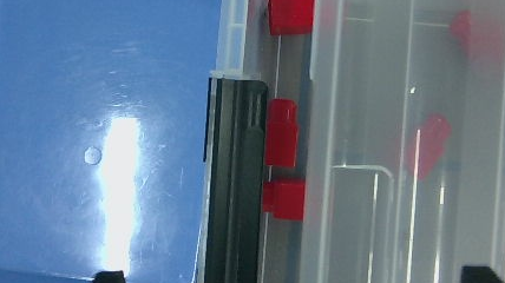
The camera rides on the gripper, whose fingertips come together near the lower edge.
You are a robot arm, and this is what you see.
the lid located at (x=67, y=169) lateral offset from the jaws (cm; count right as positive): -17.7
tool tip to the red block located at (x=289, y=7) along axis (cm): 31.0
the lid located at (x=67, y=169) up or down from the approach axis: down
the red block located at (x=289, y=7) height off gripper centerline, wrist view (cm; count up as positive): 8.7
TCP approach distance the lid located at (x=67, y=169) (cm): 32.7
